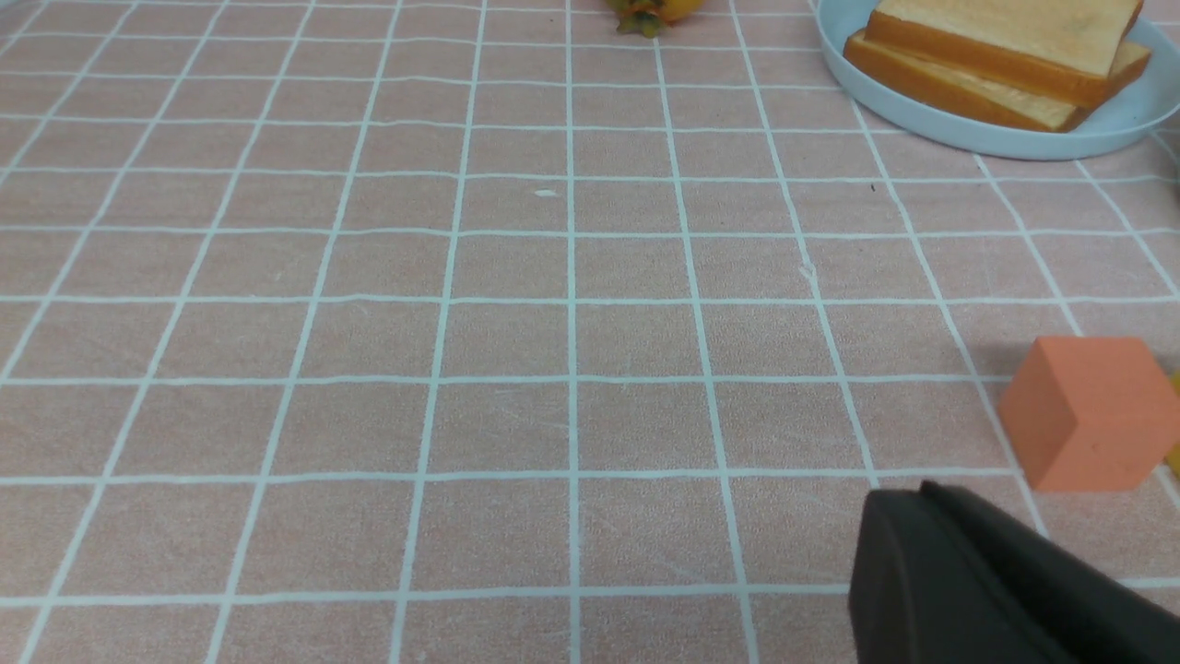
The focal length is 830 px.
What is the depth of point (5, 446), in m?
0.261
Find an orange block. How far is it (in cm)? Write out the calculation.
Pixel: (1088, 415)
Endpoints: (1088, 337), (1088, 492)
Size in pixels = 492 - 337 = 155 px
True size ≈ 4.9 cm
Depth = focal length * true size / size in pixels = 830 * 4.9 / 155 = 26.2 cm
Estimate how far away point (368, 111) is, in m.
0.398
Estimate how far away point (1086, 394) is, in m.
0.250
